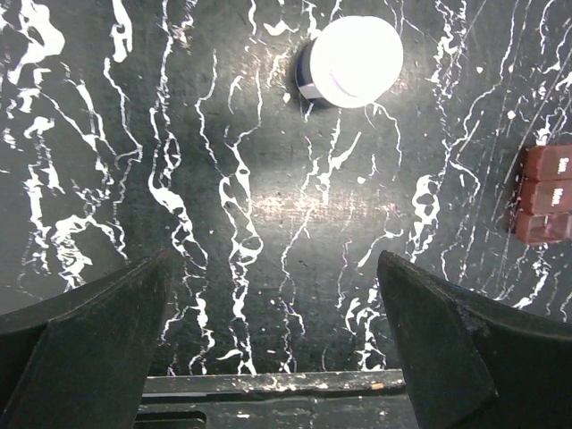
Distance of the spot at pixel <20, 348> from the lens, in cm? 6.2 cm
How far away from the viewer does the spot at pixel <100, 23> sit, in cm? 23.8 cm
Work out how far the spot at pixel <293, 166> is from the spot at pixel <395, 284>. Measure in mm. 170 mm
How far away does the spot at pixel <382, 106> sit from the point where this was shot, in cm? 27.6 cm
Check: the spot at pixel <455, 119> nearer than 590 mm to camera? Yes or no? yes
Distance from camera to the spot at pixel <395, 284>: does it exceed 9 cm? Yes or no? yes
